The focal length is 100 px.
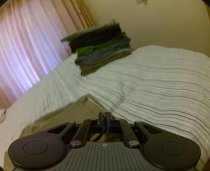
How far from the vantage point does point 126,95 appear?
0.234 meters

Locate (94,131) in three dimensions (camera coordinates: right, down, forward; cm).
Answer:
(-0.8, 4.1, 8.6)

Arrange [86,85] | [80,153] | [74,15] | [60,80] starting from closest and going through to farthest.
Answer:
[80,153]
[86,85]
[60,80]
[74,15]

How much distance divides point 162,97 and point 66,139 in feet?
0.598

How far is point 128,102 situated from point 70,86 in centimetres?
35.2

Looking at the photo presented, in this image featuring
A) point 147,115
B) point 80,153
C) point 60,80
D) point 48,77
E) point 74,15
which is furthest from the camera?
point 74,15

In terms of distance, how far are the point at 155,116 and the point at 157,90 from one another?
70 millimetres

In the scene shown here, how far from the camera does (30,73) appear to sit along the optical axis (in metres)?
1.463

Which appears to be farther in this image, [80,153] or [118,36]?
[118,36]

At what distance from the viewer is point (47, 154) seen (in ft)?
0.127

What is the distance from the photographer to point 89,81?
0.409 metres

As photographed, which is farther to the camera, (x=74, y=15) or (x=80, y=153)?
(x=74, y=15)

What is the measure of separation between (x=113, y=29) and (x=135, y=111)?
411mm

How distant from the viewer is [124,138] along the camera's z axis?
0.203 ft

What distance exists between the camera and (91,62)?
0.485 metres

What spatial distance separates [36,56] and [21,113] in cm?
122.5

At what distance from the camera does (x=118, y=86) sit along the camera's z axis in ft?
0.900

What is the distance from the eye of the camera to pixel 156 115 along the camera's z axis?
14.7cm

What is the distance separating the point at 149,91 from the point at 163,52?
0.805 feet

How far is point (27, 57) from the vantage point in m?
1.327

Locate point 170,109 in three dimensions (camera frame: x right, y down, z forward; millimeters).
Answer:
(118, 36, 134)

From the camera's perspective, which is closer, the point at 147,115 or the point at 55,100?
the point at 147,115

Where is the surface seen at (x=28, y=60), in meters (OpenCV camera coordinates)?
(-1.390, -0.532, 1.354)
